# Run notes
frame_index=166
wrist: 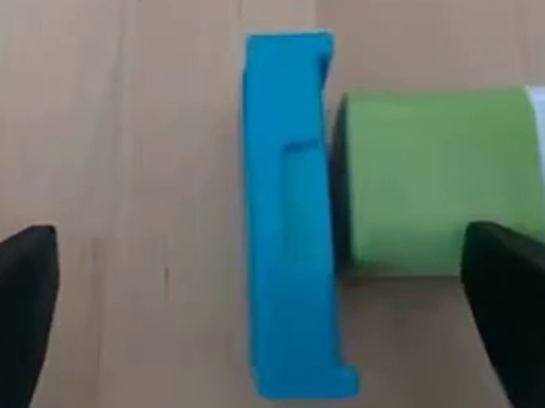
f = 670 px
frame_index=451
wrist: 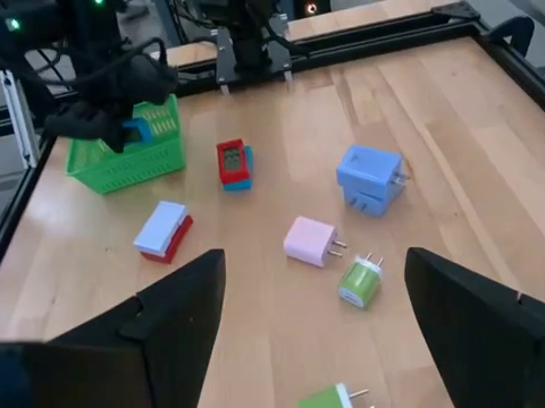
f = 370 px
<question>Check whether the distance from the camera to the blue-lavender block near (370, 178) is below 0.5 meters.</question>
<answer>Yep</answer>
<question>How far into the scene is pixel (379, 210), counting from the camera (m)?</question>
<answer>0.393</answer>
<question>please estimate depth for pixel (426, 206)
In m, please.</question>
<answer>0.397</answer>
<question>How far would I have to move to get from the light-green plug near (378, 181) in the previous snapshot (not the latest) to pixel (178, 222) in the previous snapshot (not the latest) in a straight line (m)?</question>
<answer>0.048</answer>
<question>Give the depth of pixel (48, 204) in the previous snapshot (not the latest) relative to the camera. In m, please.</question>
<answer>0.148</answer>
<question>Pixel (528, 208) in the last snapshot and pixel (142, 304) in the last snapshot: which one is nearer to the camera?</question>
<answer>pixel (142, 304) in the last snapshot</answer>
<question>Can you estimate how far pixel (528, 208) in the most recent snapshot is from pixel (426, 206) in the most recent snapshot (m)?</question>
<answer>0.101</answer>
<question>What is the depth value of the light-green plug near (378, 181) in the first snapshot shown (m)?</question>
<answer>0.120</answer>
